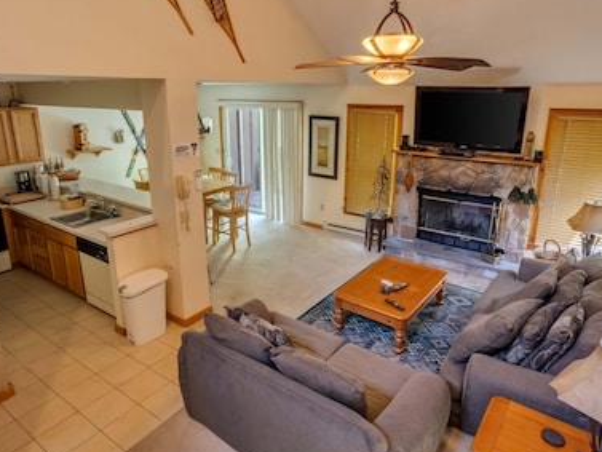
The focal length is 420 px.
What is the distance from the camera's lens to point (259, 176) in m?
7.65

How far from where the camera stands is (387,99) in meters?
5.72

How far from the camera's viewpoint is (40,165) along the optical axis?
5.52 metres

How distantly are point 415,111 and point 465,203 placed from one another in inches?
53.9

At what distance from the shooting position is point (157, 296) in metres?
3.86

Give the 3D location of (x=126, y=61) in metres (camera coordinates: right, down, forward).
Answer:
(-1.25, -1.19, 2.96)

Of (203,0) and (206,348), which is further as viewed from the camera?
(203,0)

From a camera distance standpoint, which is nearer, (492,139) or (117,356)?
(117,356)

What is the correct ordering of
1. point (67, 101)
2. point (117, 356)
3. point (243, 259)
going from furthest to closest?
1. point (243, 259)
2. point (67, 101)
3. point (117, 356)

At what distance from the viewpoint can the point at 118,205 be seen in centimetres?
476

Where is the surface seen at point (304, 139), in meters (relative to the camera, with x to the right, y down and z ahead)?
(0.05, -1.38, 6.64)

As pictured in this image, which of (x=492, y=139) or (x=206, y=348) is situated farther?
(x=492, y=139)

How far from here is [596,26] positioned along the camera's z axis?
3560 mm

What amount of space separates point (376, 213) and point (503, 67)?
94.8 inches

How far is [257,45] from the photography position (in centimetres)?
400

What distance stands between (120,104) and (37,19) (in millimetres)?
1484

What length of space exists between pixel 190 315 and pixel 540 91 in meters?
4.50

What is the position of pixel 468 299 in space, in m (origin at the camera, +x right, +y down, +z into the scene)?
(1.81, 0.78, 4.66)

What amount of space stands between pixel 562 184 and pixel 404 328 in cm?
283

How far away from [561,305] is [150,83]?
3477 mm

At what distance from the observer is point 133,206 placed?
15.1 ft

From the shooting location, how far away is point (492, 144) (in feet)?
16.5

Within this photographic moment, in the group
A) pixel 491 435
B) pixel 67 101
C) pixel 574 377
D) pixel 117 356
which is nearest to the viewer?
pixel 574 377
